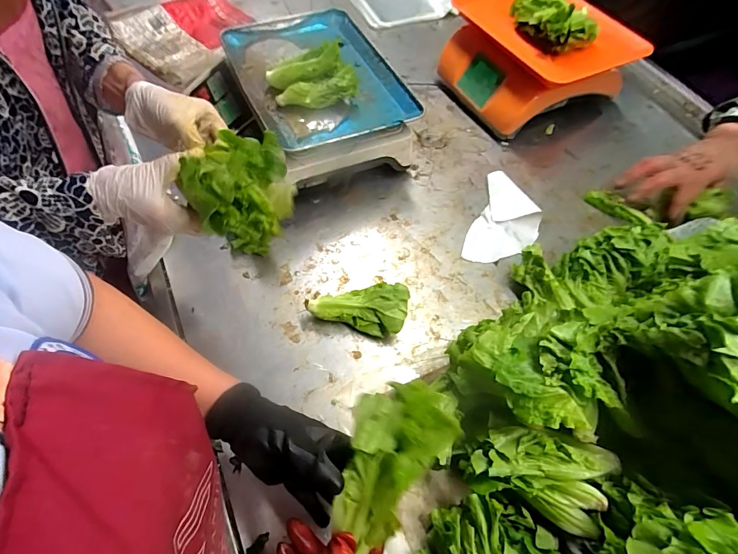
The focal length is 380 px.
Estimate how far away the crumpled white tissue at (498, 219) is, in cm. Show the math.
Edges: (504, 172), (472, 262)
Physical size: about 15.4 cm
Size in pixels = sqrt((504 - 472)^2 + (262 - 172)^2) = 96 px
Depth = focal length * physical size / size in pixels = 380 * 15.4 / 96 = 61.0 cm
